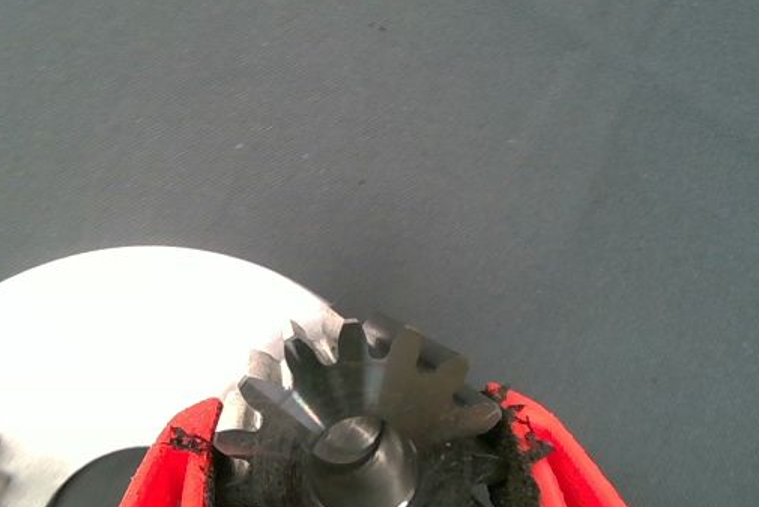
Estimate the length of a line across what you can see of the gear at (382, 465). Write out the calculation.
Actual size: about 3.9 cm
Edges: (229, 470), (501, 462)
Apparent size = sqrt((501 - 229)^2 + (470 - 462)^2) = 272 px
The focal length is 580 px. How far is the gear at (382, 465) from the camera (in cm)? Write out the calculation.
Distance = focal length * actual size / apparent size = 580 * 3.9 / 272 = 8.3 cm
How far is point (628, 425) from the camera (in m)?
0.153
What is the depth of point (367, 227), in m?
0.147
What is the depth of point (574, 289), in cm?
15.3
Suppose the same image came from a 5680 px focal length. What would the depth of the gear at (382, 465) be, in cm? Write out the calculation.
Distance = focal length * actual size / apparent size = 5680 * 3.9 / 272 = 81.4 cm
